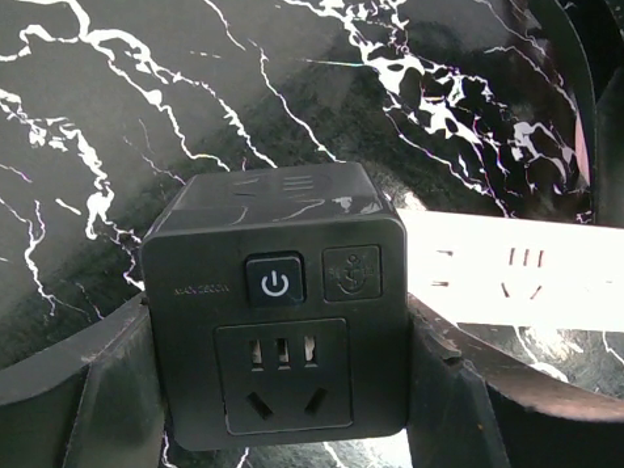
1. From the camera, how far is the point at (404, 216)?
20.4 cm
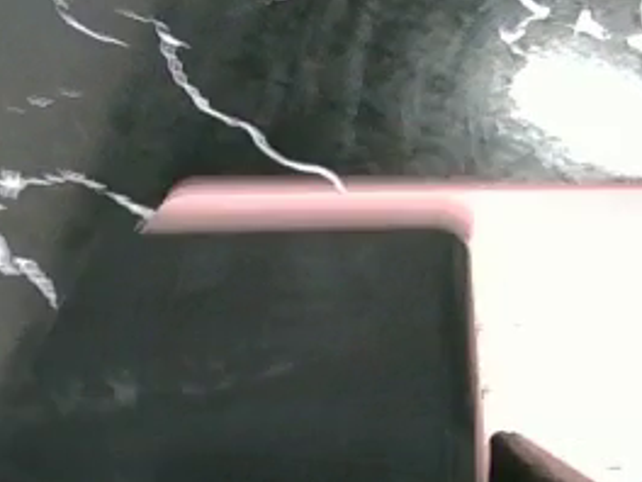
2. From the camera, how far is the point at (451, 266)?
14.8 cm
